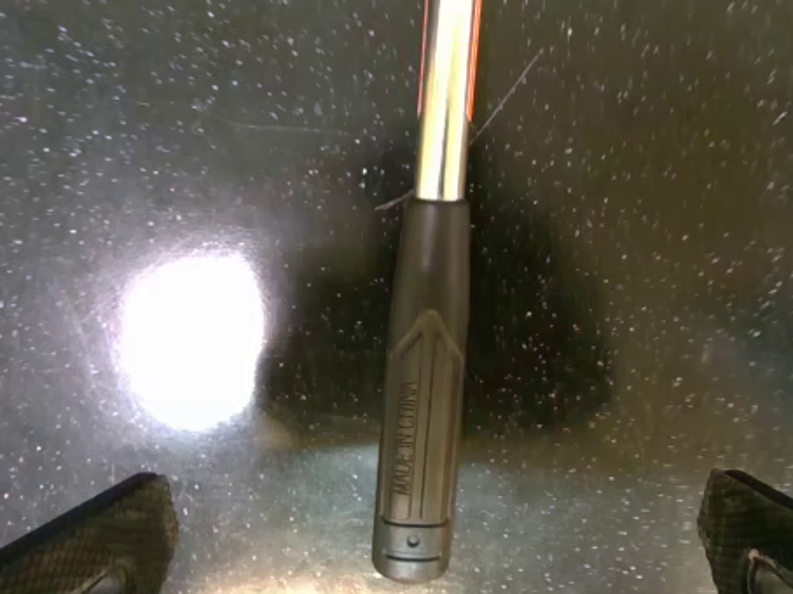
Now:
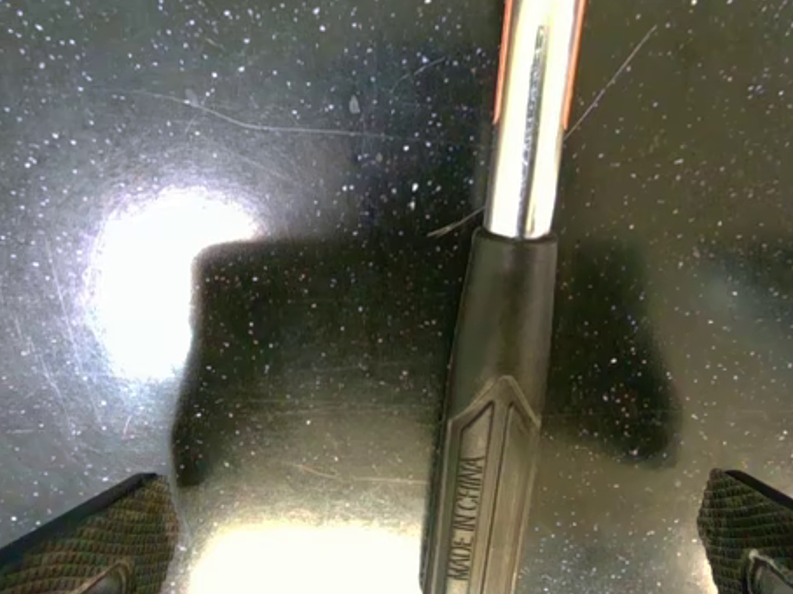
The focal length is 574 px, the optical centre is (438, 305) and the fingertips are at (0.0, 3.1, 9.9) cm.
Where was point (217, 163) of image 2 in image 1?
[215, 152]
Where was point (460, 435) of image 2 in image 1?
[398, 364]
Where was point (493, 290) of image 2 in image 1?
[420, 243]
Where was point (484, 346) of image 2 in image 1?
[414, 290]
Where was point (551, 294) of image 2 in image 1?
[466, 247]
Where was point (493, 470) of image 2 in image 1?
[425, 392]
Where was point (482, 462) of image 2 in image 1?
[416, 385]
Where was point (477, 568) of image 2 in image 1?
[416, 483]
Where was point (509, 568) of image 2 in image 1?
[444, 487]
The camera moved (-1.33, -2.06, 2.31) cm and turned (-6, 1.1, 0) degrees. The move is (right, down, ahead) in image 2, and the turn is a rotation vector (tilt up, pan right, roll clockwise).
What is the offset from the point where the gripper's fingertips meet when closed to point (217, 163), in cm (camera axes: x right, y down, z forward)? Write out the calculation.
In image 1: (215, 152)
Lens distortion: small
With the camera's turn undone = (215, 152) rotated by (6, -1.1, 0) degrees = (194, 84)
Disparity in y = 84 − 163 = -79 px
Pixels from centre = 84 − 305 = -221 px
Depth = (focal length × move down − pixels from centre × move ahead) ÷ disparity = (574 × (-2.06) − (-221) × 2.31) ÷ (-79) = (-1182.44 − (-510.51)) ÷ (-79) = -671.93 ÷ (-79) = 8.5 cm
Right of the camera = (x − centre x) × depth ÷ focal length = (217 − 438) × 8.5 ÷ 574 = -3.3 cm
Down from the camera = (y − centre y) × depth ÷ focal length = (163 − 305) × 8.5 ÷ 574 = -2.1 cm
From the fingertips = (right, down, depth) − fingertips = (-3.3, -2.1, 8.5) − (0.0, 3.1, 9.9) = (-3.3, -5.2, -1.4) cm
Would closing now pinch that exact spot? no
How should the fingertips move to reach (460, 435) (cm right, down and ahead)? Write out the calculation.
In image 1: (398, 364)
Lens distortion: small
With the camera's turn undone = (398, 364) rotated by (6, -1.1, 0) degrees = (387, 304)
Disparity in y = 304 − 435 = -131 px
Pixels from centre = 304 − 305 = -1 px
Depth = (focal length × move down − pixels from centre × move ahead) ÷ disparity = (574 × (-2.06) − (-1) × 2.31) ÷ (-131) = (-1182.44 − (-2.31)) ÷ (-131) = -1180.13 ÷ (-131) = 9.0 cm
Right of the camera = (x − centre x) × depth ÷ focal length = (460 − 438) × 9.0 ÷ 574 = 0.3 cm
Down from the camera = (y − centre y) × depth ÷ focal length = (435 − 305) × 9.0 ÷ 574 = 2.0 cm
From the fingertips = (right, down, depth) − fingertips = (0.3, 2.0, 9.0) − (0.0, 3.1, 9.9) = (0.3, -1.1, -0.9) cm
Would closing now pinch that exact spot? maybe
